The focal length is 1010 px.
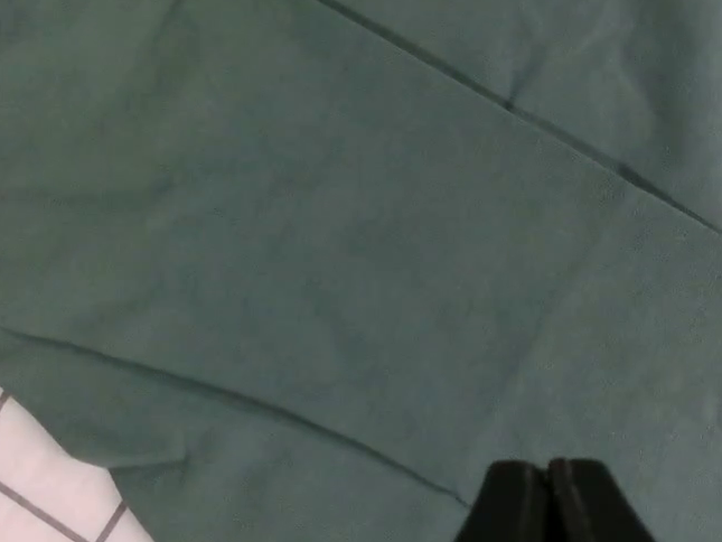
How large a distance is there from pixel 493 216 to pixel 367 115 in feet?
0.158

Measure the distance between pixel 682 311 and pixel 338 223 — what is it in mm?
102

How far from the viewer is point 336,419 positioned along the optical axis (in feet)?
0.963

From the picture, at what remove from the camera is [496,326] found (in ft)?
0.931

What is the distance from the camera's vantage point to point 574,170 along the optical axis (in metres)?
0.284

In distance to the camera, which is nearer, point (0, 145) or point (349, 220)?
point (349, 220)

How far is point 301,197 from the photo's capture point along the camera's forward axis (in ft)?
0.998

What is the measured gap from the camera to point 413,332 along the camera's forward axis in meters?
0.290

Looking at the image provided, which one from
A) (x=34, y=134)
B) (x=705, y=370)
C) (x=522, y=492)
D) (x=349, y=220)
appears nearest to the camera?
(x=522, y=492)

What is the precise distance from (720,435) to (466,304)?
7.9 centimetres

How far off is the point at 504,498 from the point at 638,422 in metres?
0.182

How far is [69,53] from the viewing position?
333 millimetres

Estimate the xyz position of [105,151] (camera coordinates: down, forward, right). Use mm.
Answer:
(-36, 323, -76)

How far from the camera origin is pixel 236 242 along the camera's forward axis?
30.8 centimetres

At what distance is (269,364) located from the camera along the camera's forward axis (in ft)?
0.989

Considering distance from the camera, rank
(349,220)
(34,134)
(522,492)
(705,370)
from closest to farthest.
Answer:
(522,492) → (705,370) → (349,220) → (34,134)

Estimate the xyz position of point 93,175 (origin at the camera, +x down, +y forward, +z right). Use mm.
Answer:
(-29, 323, -80)

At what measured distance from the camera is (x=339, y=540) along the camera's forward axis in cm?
29.0

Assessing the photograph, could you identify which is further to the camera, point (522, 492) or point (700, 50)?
point (700, 50)

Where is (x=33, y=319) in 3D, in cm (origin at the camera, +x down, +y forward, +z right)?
(1.5, 32.3, -9.7)

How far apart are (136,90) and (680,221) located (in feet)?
0.553

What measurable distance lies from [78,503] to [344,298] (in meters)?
0.100
